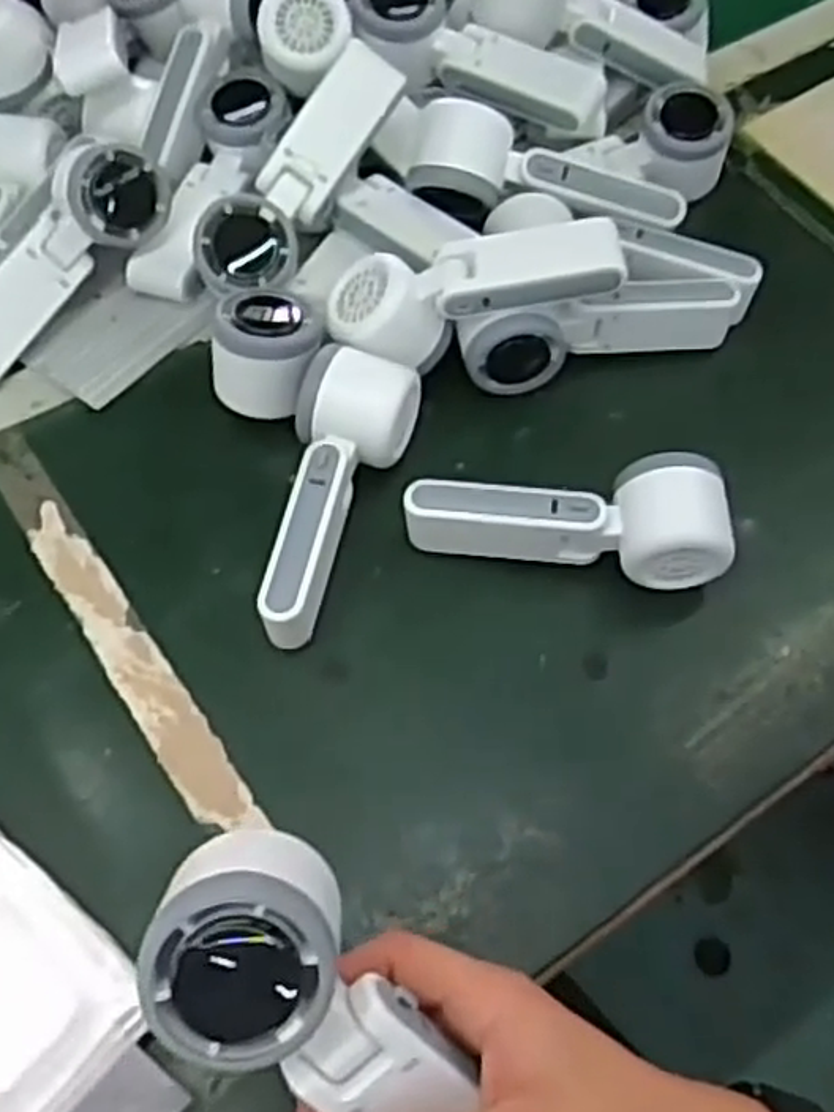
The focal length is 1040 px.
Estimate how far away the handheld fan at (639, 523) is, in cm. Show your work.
Edge pixels: (412, 546), (730, 510)
Actual size ≈ 16.8 cm
Apparent size = √((730 - 412)² + (546 - 510)²) = 320 px
Distance = focal length × actual size / apparent size = 1040 × 16.8 / 320 = 54.6 cm
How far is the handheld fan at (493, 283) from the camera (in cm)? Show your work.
Edge pixels: (326, 323), (627, 273)
Actual size ≈ 16.9 cm
Apparent size = √((627 - 326)² + (323 - 273)²) = 305 px
Distance = focal length × actual size / apparent size = 1040 × 16.9 / 305 = 57.6 cm
